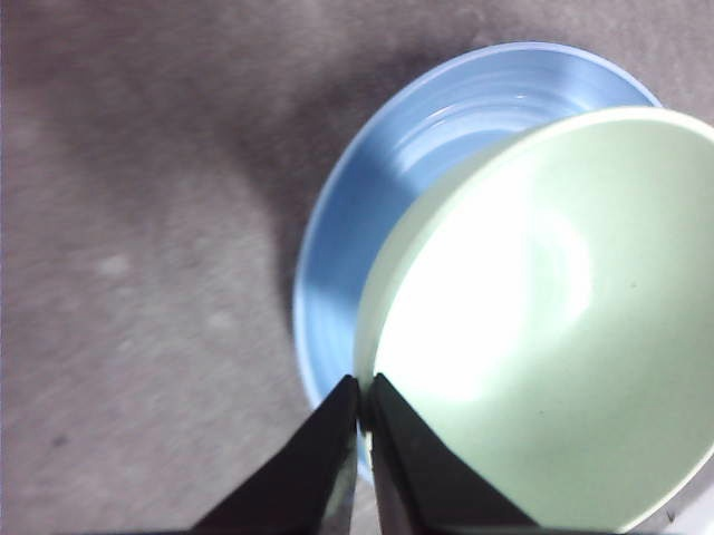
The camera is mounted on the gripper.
The vector from the plate at [357, 223] to pixel [392, 338] has a length of 55 mm.
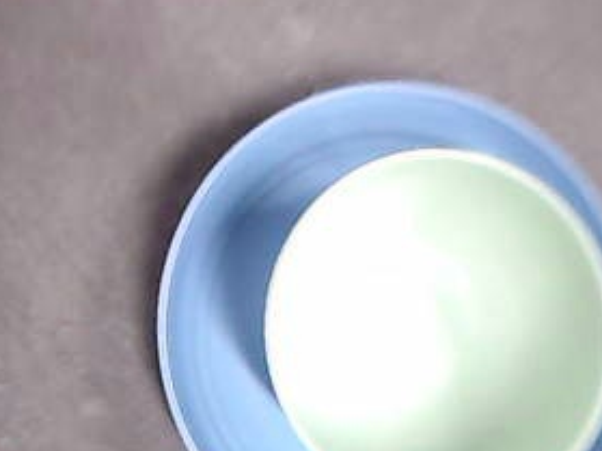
The vector from the plate at [221, 335] to the bowl at [445, 329] has a length of 95 mm.
